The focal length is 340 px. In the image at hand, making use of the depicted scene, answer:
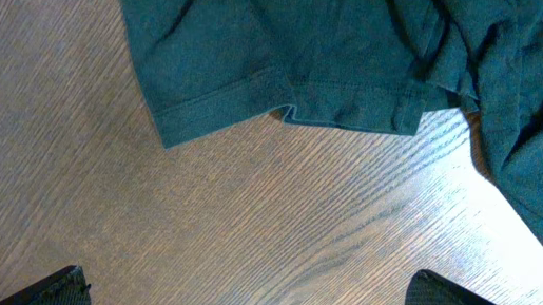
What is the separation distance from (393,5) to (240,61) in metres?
0.09

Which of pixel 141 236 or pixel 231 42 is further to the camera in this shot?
pixel 141 236

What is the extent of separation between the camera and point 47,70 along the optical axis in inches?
8.51

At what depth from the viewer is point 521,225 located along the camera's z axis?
0.726 ft

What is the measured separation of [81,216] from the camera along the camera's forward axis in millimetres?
235

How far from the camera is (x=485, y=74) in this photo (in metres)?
0.19

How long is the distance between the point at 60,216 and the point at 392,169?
23.2 centimetres

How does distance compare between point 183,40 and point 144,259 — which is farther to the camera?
point 144,259

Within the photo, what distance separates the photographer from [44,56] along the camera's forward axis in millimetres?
214

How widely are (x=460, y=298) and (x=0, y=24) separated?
0.926 feet

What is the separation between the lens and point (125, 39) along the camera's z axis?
0.21m

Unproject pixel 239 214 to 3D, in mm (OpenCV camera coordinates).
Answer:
(-22, 42, 229)

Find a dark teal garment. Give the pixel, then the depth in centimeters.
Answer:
(334, 45), 20.2 centimeters

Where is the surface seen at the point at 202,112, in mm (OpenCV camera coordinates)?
(-43, -25, 213)

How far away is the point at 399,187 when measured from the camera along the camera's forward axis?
0.22 m

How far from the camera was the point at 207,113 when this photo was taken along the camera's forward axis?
21.3 cm

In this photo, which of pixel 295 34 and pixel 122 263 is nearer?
pixel 295 34

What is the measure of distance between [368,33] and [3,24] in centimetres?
23.1
